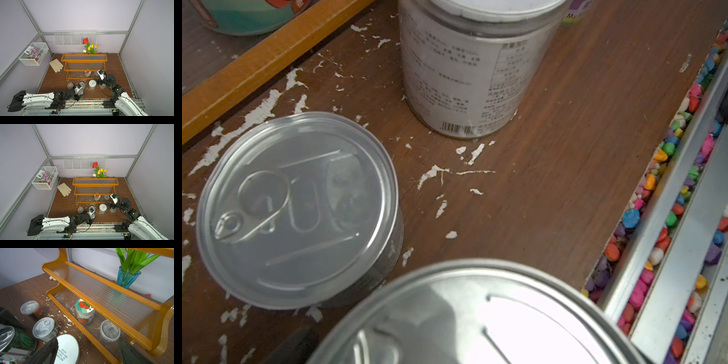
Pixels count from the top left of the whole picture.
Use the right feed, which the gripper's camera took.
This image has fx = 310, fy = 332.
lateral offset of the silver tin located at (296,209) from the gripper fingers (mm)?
Left: 61mm
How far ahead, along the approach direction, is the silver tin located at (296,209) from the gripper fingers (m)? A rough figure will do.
About 0.04m
